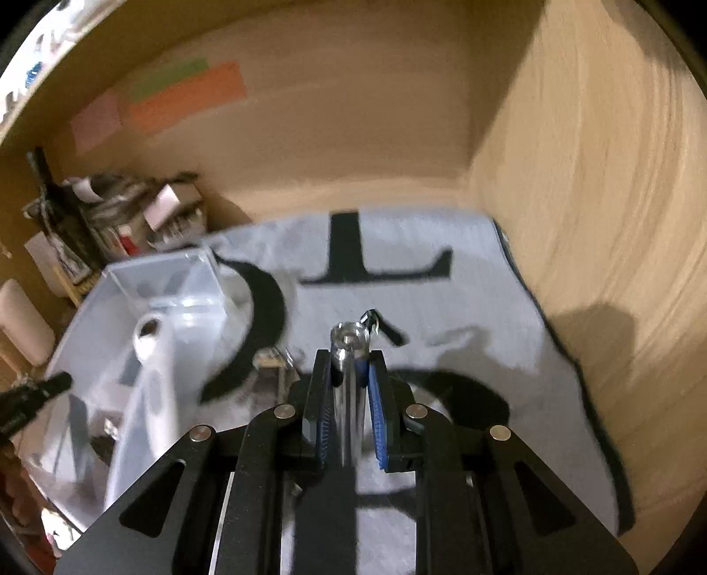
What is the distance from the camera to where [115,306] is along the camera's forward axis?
24.4 centimetres

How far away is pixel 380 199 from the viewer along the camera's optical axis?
1.360 ft

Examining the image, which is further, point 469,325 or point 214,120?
point 214,120

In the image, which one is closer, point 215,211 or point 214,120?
point 214,120

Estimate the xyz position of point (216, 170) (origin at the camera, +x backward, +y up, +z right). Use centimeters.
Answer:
(-37.0, 19.6, -21.0)

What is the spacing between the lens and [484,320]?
0.232m

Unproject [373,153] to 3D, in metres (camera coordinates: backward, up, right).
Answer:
(-0.364, 0.206, 0.039)

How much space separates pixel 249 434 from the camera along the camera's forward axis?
0.063 meters

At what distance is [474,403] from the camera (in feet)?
0.583

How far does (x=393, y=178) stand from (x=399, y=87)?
145mm

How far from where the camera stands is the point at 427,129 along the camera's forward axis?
333 millimetres

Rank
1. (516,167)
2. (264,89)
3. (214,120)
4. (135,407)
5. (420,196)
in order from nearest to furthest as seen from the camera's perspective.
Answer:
(135,407), (516,167), (264,89), (214,120), (420,196)

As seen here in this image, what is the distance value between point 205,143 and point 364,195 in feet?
0.887

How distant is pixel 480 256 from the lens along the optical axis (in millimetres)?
290

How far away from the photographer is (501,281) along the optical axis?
26.1 centimetres

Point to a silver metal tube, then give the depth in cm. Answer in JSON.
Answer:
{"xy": [349, 389], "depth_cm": 11.2}

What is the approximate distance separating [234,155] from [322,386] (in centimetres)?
39.7

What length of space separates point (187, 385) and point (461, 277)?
0.298 metres

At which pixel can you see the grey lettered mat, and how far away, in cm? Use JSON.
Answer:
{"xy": [442, 310], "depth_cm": 24.9}

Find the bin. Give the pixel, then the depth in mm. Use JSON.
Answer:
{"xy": [133, 310], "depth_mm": 272}
